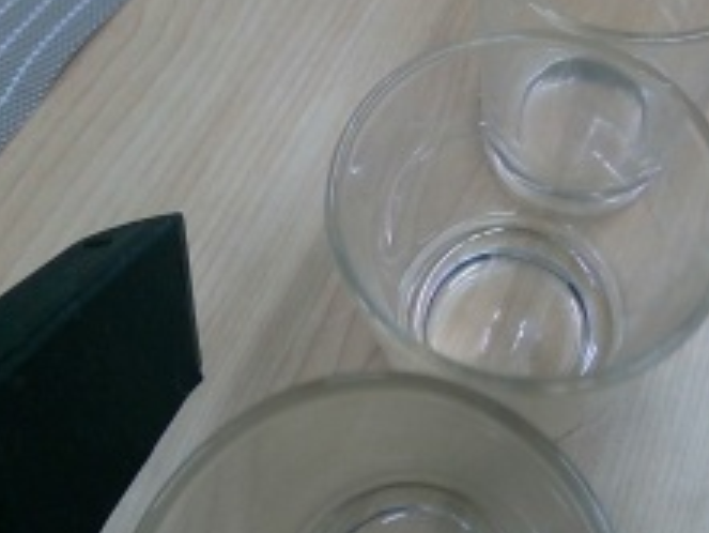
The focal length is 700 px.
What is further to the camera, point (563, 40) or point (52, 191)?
point (52, 191)

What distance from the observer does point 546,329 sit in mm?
195

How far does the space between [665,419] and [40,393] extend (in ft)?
0.54

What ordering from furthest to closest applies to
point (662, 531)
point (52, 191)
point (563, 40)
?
point (52, 191) > point (662, 531) > point (563, 40)

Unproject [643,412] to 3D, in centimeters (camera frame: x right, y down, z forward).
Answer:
(7.9, 4.0, 18.3)

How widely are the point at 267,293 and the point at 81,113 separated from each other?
97 mm

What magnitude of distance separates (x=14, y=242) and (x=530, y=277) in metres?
0.16

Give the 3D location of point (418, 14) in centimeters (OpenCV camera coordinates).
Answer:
(2.4, -9.2, 24.8)

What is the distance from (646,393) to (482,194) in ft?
0.24

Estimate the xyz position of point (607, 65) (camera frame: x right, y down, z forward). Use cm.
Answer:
(5.3, -4.2, 13.8)

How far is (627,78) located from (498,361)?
0.09 meters

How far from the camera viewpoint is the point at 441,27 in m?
0.24

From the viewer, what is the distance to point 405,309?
0.20m

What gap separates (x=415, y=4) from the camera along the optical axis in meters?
0.25

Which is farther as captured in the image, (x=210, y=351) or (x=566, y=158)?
(x=210, y=351)

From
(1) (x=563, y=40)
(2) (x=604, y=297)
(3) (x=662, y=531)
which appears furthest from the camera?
(2) (x=604, y=297)

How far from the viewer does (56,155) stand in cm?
24.5

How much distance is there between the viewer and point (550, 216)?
0.20m

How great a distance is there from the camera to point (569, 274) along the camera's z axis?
19.9cm

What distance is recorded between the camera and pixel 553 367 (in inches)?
7.50

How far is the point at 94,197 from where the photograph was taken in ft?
0.78

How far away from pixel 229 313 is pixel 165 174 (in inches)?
2.15

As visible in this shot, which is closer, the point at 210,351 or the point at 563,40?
the point at 563,40
